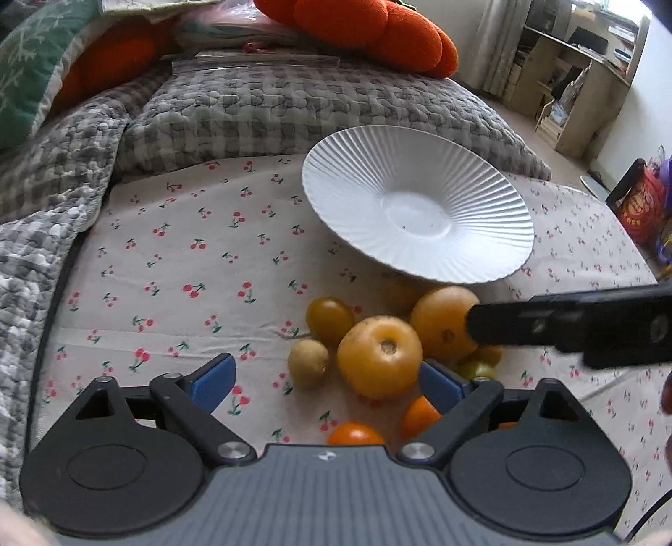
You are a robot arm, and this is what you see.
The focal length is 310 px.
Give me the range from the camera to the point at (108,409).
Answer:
2.8 inches
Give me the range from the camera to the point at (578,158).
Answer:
55.9 inches
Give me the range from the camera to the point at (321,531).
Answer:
1.5 inches
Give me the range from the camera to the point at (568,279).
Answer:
10.5 inches
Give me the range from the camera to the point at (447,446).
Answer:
2.4 inches
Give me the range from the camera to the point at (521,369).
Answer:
7.8 inches
